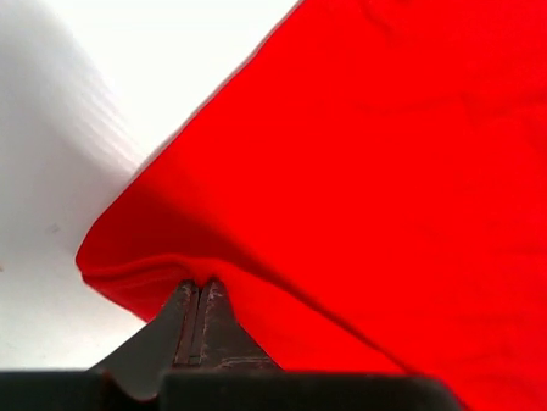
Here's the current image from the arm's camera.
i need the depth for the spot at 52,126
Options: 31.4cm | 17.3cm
17.3cm
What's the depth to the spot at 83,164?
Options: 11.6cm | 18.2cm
18.2cm
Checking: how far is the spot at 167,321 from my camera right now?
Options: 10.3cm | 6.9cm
10.3cm
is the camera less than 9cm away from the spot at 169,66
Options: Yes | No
No
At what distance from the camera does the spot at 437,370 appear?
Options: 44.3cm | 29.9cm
29.9cm
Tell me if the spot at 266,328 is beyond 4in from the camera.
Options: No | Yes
Yes
